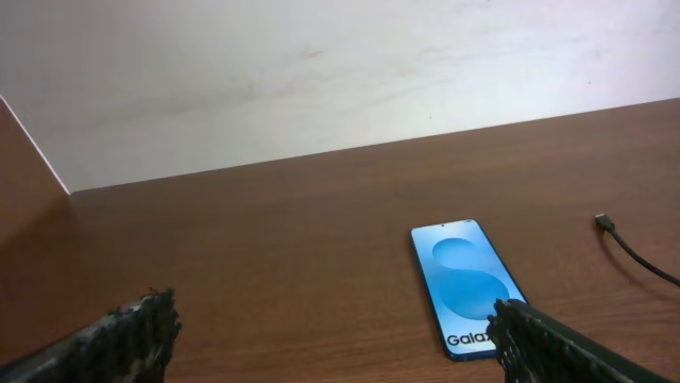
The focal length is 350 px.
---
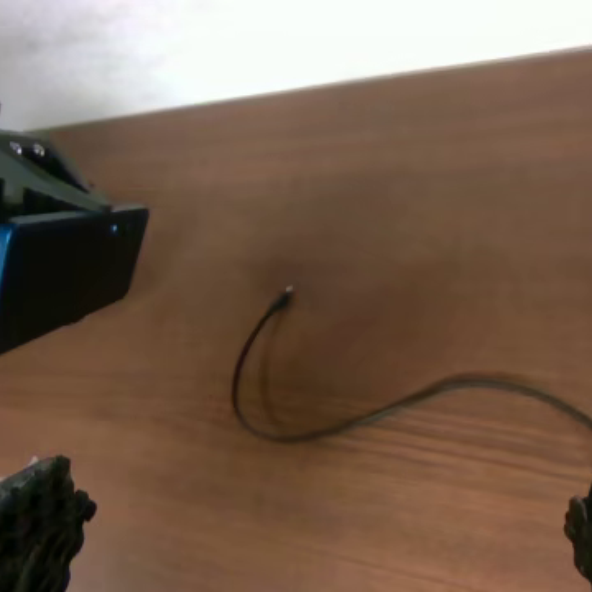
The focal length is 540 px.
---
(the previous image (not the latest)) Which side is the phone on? right
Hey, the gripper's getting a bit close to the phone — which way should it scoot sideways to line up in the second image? left
